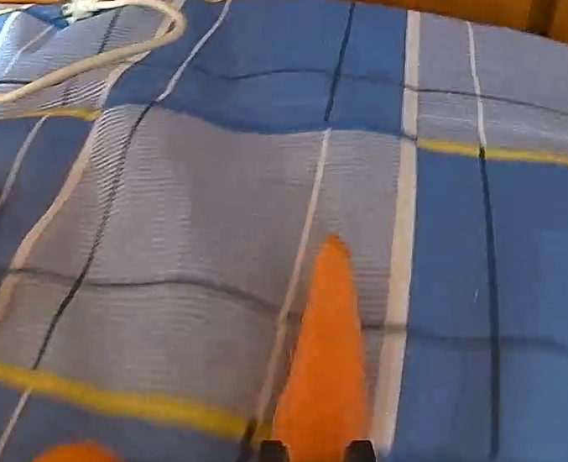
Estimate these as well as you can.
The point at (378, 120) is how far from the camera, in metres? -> 0.256 metres or so.
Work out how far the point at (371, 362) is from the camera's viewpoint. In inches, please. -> The point at (371, 362) sits about 6.6 inches away.
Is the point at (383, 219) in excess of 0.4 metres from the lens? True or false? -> False.
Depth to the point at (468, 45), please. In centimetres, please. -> I'd estimate 30.5 centimetres.
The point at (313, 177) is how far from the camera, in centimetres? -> Estimated at 23.2 centimetres.
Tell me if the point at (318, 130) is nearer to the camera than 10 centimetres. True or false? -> False.
